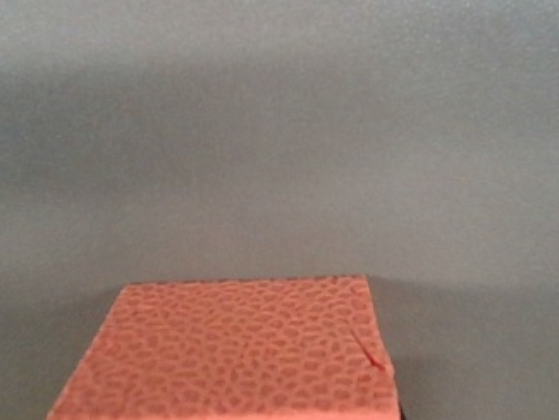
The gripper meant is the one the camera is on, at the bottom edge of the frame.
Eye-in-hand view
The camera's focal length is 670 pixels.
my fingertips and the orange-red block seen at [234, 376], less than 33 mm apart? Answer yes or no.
no
